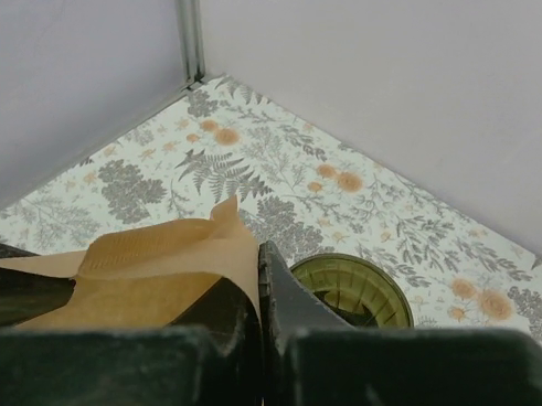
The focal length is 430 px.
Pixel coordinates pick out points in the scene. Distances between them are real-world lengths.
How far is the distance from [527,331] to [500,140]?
0.241m

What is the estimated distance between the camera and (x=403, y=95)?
1.976 ft

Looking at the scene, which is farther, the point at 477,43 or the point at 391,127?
the point at 391,127

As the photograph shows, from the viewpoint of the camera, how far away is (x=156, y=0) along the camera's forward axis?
70.1 cm

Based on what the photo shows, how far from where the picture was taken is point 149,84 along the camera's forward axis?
792mm

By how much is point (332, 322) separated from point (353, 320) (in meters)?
0.297

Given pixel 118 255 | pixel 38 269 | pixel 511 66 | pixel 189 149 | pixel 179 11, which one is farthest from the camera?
pixel 179 11

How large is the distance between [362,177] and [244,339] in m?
0.633

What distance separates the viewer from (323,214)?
63.3 centimetres

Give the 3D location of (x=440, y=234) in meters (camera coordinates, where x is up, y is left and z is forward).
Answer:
(-0.045, -0.244, 0.623)

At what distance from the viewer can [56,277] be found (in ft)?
0.427

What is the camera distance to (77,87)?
671 mm

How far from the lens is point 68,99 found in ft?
2.199

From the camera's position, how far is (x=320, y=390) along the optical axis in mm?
32

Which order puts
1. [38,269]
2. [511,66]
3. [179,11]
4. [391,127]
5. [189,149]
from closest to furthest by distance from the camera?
[38,269] < [511,66] < [391,127] < [189,149] < [179,11]

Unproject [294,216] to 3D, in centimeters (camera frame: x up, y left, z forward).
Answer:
(-2.0, -3.3, 62.9)

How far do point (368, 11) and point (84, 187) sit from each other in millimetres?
471

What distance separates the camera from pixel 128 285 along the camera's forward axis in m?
0.150

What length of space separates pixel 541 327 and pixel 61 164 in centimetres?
73.0

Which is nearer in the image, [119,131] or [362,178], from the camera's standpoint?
[362,178]

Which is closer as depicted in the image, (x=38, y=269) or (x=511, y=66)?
(x=38, y=269)

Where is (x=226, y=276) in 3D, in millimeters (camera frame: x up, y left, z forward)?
(-19, 11, 110)

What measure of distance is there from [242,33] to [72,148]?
0.349m
